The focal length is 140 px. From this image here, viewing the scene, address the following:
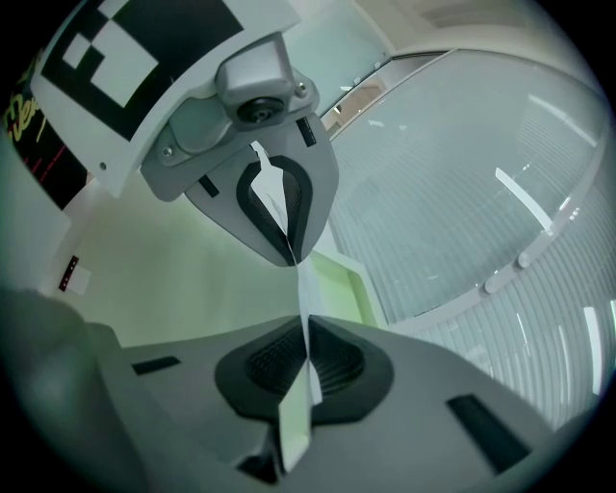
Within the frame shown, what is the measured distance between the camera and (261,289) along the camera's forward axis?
0.20 m

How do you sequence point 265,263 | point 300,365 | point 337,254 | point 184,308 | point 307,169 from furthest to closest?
1. point 337,254
2. point 265,263
3. point 184,308
4. point 307,169
5. point 300,365

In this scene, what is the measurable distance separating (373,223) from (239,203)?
1.385 feet

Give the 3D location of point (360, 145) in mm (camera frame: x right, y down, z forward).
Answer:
(260, -488, 624)

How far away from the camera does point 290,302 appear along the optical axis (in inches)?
8.55

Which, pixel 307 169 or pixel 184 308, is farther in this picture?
pixel 184 308

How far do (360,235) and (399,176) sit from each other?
0.25 meters

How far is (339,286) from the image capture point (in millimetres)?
290

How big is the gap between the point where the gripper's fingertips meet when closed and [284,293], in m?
0.12

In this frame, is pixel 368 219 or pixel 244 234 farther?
pixel 368 219

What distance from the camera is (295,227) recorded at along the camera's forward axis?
0.12 m

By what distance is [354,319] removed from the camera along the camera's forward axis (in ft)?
0.87

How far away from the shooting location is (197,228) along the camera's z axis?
0.19 m

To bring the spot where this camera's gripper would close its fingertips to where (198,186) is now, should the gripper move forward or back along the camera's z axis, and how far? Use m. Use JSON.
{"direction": "back", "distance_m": 0.021}

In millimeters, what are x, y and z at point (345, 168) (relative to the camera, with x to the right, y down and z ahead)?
(176, -357, 641)

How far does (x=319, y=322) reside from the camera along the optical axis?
77mm

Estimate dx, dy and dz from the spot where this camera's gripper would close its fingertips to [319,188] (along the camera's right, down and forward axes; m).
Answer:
(0.015, -0.095, 0.001)

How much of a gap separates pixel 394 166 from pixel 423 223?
26.1 cm

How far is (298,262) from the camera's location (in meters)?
0.14

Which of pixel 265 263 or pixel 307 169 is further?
pixel 265 263

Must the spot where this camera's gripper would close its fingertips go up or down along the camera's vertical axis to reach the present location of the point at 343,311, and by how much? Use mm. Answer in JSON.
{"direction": "down", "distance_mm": 78}

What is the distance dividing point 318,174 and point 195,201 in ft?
0.31

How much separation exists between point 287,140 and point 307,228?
0.07m

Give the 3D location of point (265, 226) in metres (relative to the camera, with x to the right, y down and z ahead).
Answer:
(-0.035, -0.013, 0.113)

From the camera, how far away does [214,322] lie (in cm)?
13.8

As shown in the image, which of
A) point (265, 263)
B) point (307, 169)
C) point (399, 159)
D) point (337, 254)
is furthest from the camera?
point (399, 159)

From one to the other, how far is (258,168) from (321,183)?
0.05m
